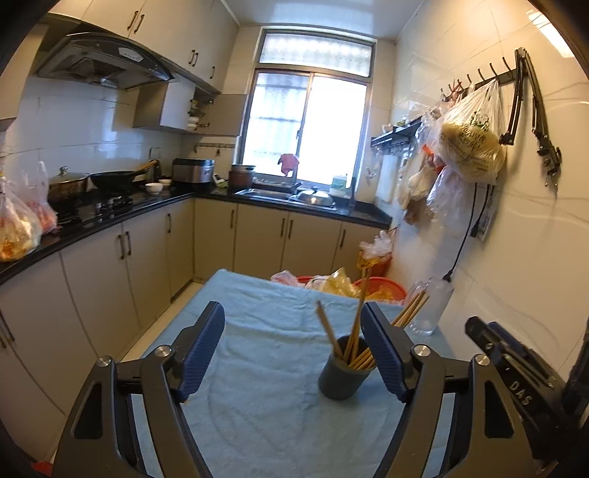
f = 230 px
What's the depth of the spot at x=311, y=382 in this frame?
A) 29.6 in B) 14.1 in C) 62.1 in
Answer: B
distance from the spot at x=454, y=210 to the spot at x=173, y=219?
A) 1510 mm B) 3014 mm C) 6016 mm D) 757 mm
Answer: A
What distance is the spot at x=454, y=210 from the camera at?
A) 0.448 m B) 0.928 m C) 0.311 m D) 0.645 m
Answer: D
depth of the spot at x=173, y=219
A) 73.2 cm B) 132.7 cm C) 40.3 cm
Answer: B
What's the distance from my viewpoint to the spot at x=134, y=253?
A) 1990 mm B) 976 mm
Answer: B
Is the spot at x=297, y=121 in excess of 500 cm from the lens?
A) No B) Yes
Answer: A
